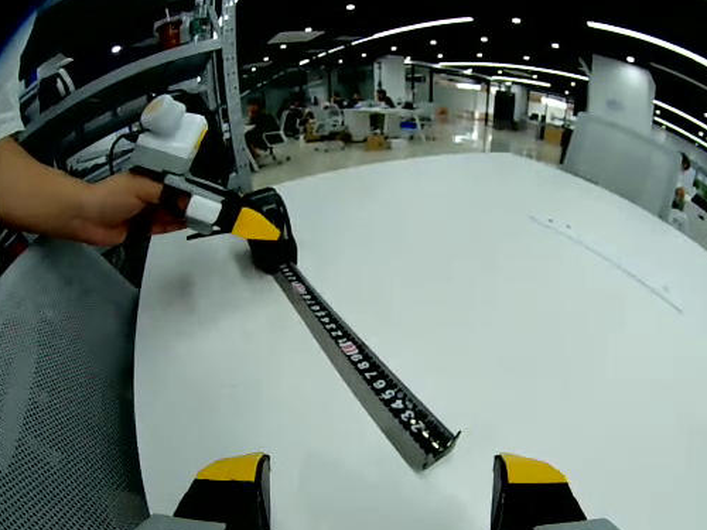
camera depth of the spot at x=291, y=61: 189 in.
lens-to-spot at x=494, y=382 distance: 7 in.
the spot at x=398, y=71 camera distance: 200 in.
